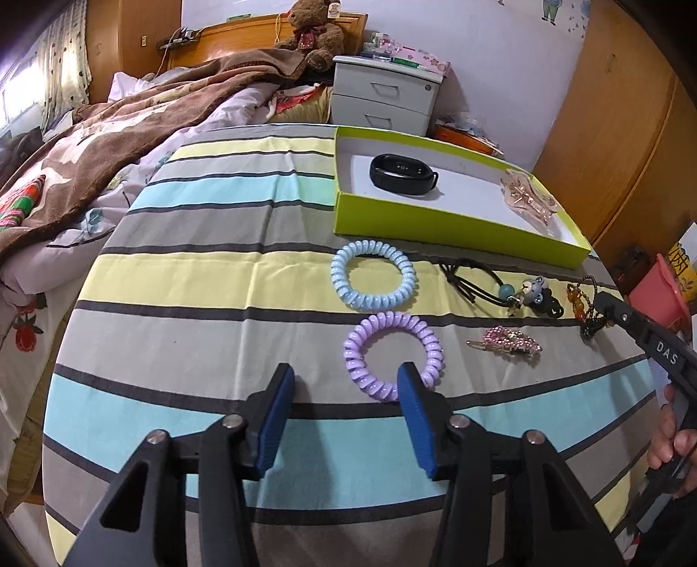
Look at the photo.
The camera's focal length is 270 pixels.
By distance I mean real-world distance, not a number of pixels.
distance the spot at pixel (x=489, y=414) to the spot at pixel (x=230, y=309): 16 centimeters
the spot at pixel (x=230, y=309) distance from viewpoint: 14 centimeters
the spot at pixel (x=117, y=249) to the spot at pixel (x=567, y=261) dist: 42 centimeters
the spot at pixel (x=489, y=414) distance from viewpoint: 12 centimeters
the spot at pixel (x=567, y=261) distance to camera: 20 centimeters
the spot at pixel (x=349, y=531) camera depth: 8 centimeters
